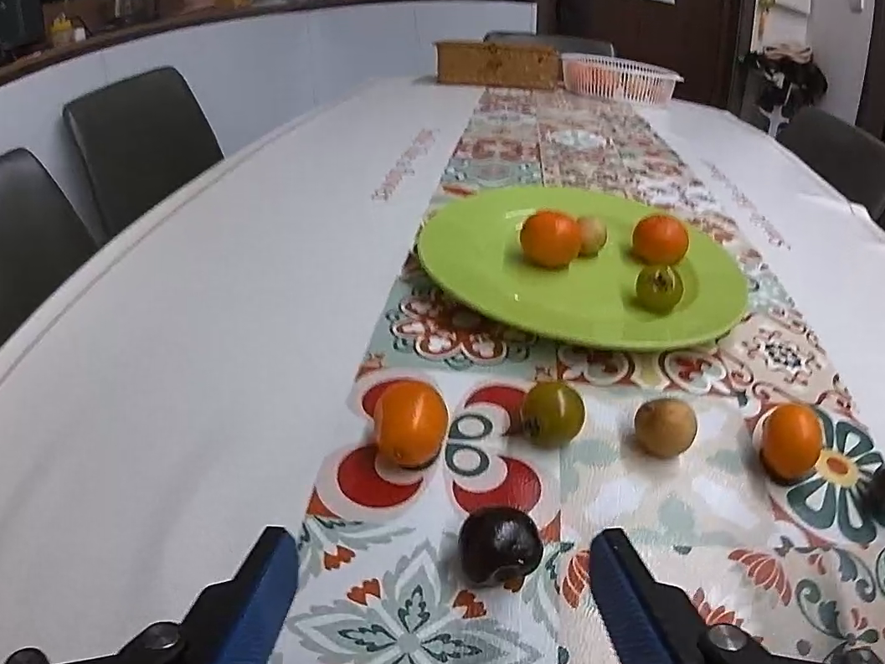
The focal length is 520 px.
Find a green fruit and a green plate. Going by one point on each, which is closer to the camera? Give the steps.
Green fruit: pixel (553, 409), depth ≈ 20.9 cm
Green plate: pixel (470, 250), depth ≈ 33.1 cm
Compare the depths: 20.9 < 33.1
Closer to the camera: green fruit
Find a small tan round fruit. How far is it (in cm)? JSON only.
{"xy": [665, 424], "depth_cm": 20.2}
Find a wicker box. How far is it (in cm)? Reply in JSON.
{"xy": [465, 62], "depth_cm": 91.1}
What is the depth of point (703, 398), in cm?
24.3
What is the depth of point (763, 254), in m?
0.376
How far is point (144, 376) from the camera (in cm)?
26.2
